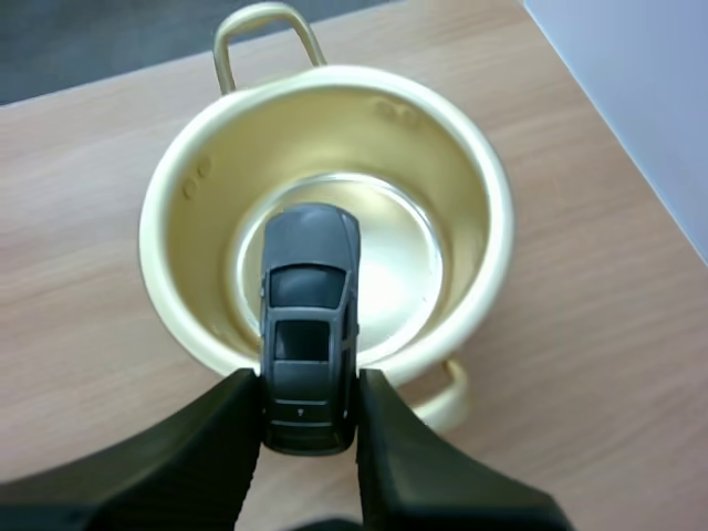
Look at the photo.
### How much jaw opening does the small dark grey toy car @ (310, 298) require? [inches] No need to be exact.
roughly 1 inch

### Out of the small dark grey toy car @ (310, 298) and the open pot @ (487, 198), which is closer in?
the small dark grey toy car

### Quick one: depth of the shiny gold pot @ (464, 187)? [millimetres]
That's 211 millimetres.

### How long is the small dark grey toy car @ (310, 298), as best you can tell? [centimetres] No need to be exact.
Around 7 centimetres long.

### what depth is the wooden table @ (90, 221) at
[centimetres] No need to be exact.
Around 27 centimetres.

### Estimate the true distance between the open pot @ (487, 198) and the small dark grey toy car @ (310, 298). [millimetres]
About 113 millimetres apart.

